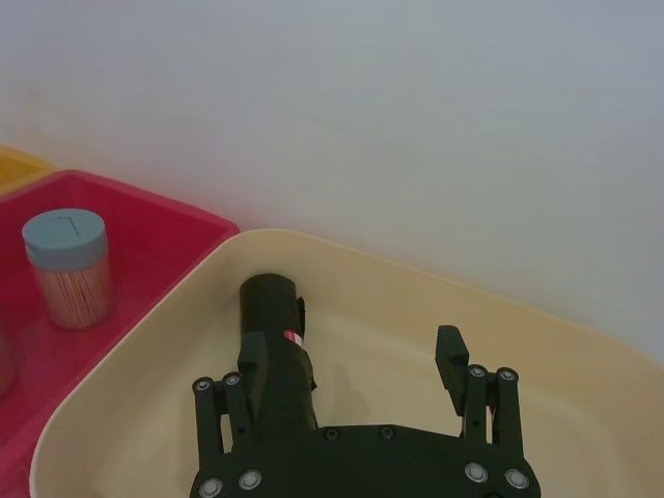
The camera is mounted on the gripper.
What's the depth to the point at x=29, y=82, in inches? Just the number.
16.8

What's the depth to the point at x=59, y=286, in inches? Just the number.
11.0

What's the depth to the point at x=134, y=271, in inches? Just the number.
14.5

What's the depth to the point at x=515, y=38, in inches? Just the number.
10.4

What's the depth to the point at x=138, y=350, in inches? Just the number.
9.1

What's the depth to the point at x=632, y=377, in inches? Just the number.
12.5

